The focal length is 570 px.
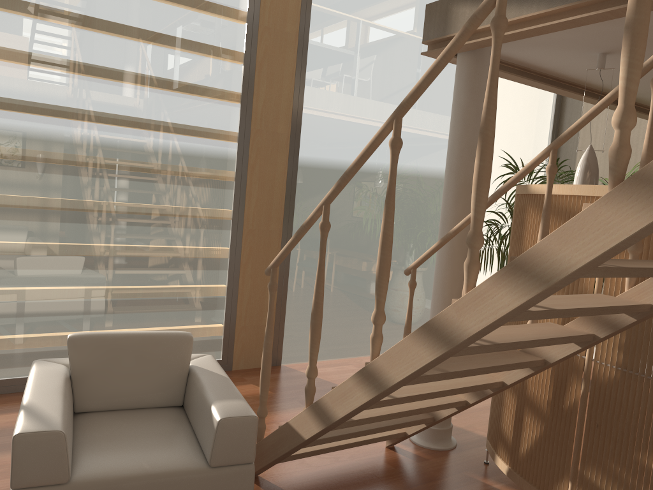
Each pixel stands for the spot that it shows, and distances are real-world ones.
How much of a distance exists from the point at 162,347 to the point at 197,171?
185 cm

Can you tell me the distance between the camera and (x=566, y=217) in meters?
2.69

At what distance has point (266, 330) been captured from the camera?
111 inches

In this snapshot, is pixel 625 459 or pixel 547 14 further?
pixel 547 14

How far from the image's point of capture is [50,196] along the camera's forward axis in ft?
12.3

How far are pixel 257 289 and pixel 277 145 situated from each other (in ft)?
3.92

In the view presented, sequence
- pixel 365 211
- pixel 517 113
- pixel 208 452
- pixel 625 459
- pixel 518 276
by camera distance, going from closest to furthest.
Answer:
pixel 518 276 < pixel 208 452 < pixel 625 459 < pixel 365 211 < pixel 517 113

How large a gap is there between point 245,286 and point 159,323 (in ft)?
2.40

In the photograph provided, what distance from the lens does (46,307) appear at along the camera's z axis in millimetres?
3815

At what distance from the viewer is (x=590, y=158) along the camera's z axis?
3402 millimetres

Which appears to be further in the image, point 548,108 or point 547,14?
point 548,108

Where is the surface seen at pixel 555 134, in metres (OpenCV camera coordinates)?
(2.66, -1.28, 6.57)

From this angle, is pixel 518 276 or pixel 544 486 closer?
pixel 518 276

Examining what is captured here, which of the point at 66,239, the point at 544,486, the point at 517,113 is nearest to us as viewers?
the point at 544,486

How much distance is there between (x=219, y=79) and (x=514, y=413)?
10.1 ft

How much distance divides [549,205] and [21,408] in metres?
2.37

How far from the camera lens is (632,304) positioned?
2.12 meters

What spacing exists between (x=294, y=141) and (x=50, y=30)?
1.92 metres

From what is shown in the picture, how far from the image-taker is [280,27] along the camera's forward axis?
177 inches

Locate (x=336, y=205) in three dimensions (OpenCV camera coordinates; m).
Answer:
(0.09, -0.35, 5.02)

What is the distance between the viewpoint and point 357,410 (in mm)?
2196

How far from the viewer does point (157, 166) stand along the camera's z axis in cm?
411

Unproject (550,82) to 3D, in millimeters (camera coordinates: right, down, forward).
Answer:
(1616, -1174, 4089)
